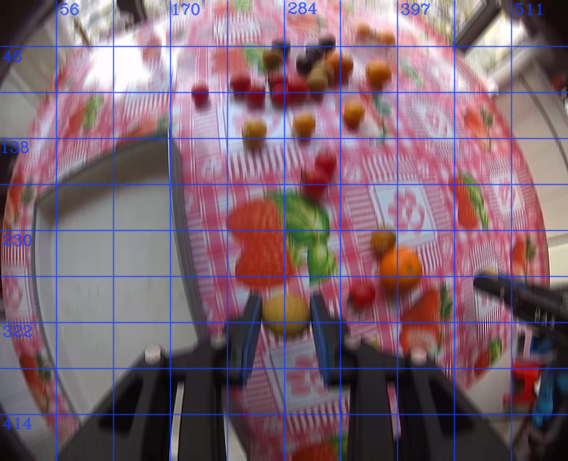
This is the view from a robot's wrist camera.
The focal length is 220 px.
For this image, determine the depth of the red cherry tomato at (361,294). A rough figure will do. About 0.16m
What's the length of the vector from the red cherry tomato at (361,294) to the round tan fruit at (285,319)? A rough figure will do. About 0.08m
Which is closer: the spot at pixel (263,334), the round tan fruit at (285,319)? The round tan fruit at (285,319)
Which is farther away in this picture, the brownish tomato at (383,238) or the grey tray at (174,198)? The brownish tomato
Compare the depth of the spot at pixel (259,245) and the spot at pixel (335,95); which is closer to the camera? The spot at pixel (259,245)
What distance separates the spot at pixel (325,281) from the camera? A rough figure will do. About 0.18m
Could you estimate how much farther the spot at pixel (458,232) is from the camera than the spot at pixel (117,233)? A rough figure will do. About 0.04m
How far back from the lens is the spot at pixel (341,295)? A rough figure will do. About 0.18m
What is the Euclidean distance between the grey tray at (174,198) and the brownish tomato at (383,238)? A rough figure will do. About 0.17m
